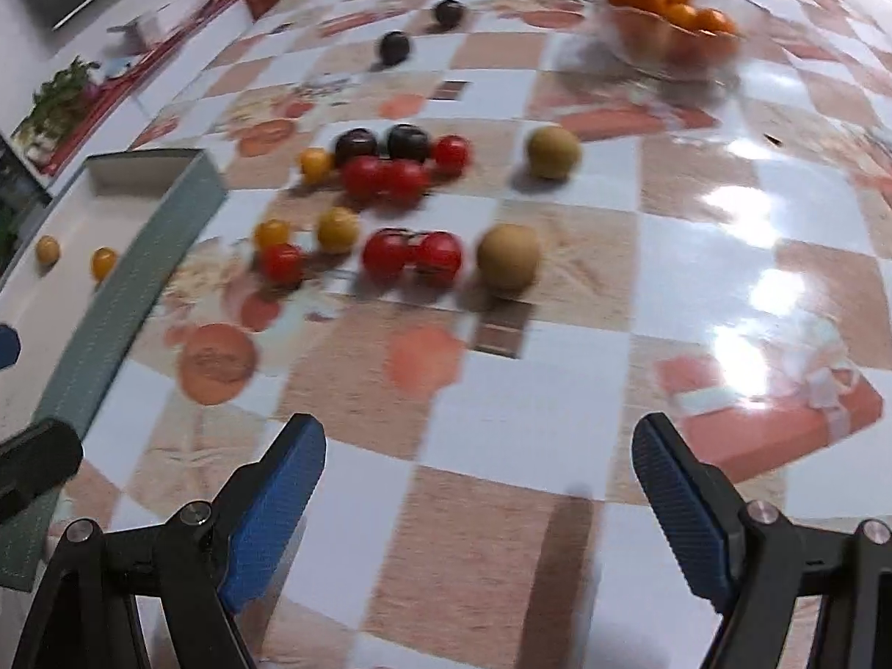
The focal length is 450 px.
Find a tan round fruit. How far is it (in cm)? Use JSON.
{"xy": [510, 248], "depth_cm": 16.7}
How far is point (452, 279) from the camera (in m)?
0.189
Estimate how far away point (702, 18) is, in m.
0.209
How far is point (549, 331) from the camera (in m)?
0.170
